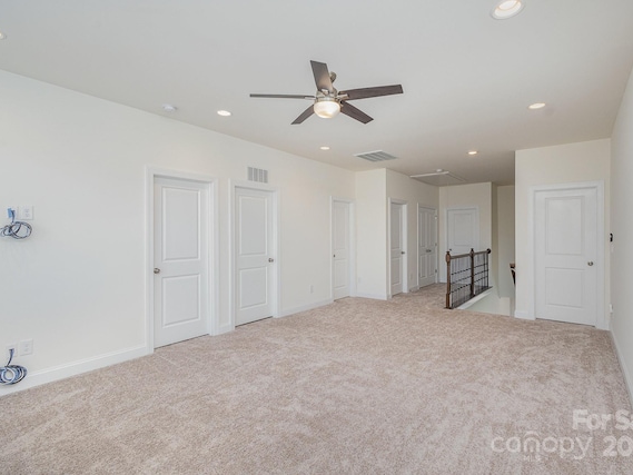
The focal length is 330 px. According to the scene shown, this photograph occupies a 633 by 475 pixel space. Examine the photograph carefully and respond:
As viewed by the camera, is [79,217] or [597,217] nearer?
[79,217]

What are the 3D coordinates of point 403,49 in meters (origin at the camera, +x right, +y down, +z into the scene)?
(0.63, -1.36, 2.34)

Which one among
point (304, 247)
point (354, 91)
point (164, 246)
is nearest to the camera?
point (354, 91)

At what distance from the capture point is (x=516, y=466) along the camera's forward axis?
1797 mm

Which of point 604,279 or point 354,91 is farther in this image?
point 604,279

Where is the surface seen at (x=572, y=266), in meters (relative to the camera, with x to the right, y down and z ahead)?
(3.75, 0.42, 4.60)

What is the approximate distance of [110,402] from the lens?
2669 millimetres

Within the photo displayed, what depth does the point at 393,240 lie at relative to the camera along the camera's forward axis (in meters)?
6.84

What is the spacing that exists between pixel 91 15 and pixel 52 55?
784mm

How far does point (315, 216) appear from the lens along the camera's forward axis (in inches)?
231

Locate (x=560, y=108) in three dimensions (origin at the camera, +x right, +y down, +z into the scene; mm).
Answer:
(2548, -1348, 3288)

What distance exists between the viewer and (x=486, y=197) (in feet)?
26.5

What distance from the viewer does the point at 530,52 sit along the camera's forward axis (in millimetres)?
2337

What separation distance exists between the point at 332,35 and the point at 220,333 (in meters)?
3.69

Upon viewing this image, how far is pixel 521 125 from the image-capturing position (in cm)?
381

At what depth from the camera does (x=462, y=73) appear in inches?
105

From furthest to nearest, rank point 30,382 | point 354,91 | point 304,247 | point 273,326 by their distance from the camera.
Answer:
point 304,247 → point 273,326 → point 30,382 → point 354,91

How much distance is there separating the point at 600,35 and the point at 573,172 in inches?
121

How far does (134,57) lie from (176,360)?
283 cm

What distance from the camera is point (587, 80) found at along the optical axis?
271 centimetres

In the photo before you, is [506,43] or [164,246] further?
[164,246]

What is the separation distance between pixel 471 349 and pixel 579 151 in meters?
3.32

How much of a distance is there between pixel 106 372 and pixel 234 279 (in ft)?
5.84
